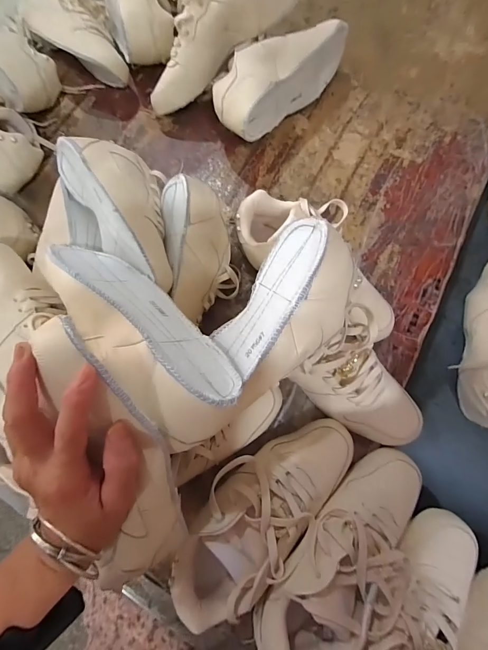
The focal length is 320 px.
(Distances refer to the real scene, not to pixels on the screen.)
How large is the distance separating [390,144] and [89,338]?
541 mm

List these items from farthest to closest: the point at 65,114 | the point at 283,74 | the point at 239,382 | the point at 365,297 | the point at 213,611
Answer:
the point at 65,114 > the point at 283,74 > the point at 365,297 > the point at 213,611 > the point at 239,382

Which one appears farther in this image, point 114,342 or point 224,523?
point 224,523

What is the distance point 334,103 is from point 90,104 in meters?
0.425

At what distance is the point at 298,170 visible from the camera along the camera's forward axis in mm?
520

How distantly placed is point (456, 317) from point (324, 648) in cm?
44.6

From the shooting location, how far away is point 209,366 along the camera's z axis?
277mm

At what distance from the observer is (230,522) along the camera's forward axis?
31.8 centimetres

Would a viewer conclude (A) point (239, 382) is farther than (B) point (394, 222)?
No

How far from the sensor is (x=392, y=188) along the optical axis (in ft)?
1.663

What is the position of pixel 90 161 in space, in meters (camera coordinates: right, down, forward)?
(-0.182, -0.193, 0.383)

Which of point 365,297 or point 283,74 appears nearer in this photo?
point 365,297

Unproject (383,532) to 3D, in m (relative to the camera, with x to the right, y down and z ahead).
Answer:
(0.146, 0.217, 0.339)

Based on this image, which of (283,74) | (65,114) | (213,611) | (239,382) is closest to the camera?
(239,382)

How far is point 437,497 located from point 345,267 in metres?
0.371

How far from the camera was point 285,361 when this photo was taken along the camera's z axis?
0.290 metres

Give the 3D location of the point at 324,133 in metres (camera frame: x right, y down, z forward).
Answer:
(0.133, -0.318, 0.537)

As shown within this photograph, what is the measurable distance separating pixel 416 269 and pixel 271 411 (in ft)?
0.973

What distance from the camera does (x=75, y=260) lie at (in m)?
0.329

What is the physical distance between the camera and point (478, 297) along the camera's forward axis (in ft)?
1.545

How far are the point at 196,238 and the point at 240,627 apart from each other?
446 mm

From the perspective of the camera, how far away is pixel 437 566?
34.5 cm

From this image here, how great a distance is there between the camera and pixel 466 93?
55.2 centimetres
